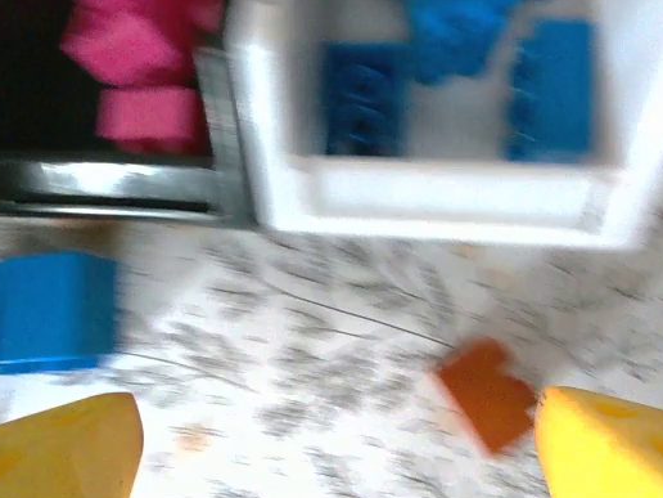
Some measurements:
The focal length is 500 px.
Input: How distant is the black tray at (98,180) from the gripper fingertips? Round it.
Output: Something like 0.13 meters.
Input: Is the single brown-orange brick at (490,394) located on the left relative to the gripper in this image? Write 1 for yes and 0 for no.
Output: 0
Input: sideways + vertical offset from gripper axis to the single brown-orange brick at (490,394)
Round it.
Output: You'd move 0.06 meters right and 0.06 meters down.
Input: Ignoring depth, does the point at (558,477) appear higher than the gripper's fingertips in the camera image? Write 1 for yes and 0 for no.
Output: 0.
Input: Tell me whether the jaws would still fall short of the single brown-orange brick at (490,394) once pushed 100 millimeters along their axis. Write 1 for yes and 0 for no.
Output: 0
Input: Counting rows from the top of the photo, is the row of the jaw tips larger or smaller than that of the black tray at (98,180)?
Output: The row number is larger for the jaw tips.
